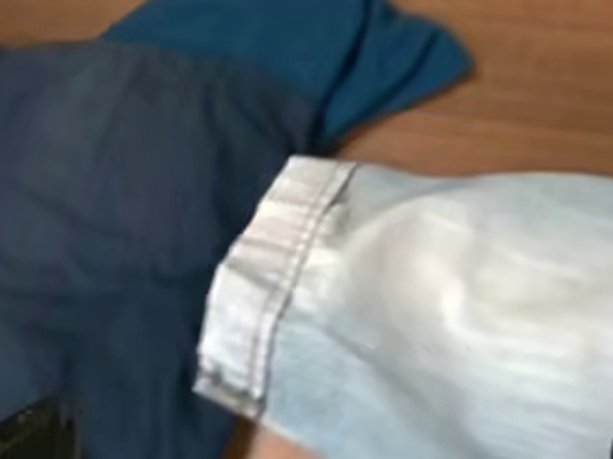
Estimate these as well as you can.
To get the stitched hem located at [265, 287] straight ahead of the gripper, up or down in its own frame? Down.
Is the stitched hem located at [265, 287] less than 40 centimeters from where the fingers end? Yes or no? Yes.
